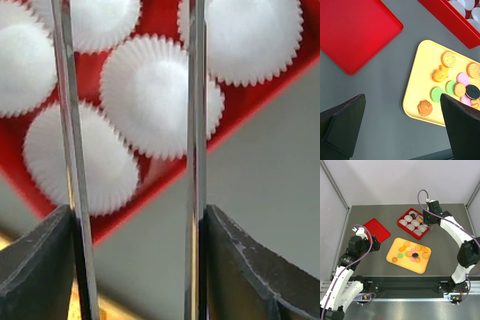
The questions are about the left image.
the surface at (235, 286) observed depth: 9.6 cm
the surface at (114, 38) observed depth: 26.9 cm
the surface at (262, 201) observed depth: 30.5 cm
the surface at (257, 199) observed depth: 30.5 cm
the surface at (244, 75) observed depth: 26.5 cm
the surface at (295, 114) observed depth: 29.5 cm
